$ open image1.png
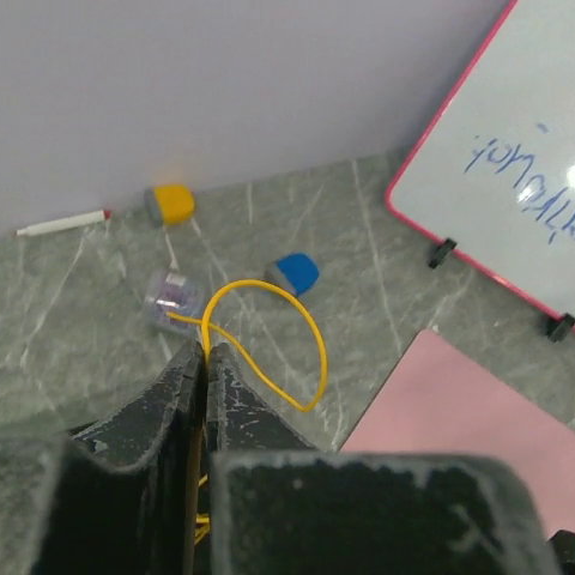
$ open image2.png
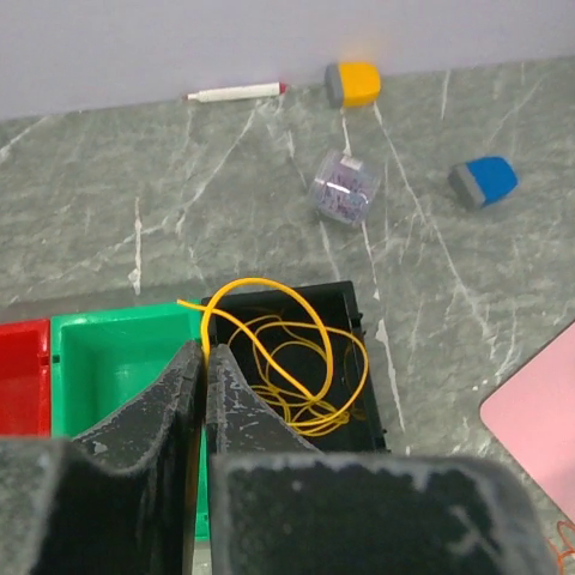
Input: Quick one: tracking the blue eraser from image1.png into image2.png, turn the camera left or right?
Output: right
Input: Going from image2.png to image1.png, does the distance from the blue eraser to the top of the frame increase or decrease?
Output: increase
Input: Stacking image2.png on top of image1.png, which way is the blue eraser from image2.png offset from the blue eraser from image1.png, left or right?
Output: right
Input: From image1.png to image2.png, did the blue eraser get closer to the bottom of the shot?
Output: no
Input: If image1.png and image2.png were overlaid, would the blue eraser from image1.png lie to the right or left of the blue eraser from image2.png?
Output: left
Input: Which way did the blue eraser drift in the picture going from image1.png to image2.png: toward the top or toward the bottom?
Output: toward the top
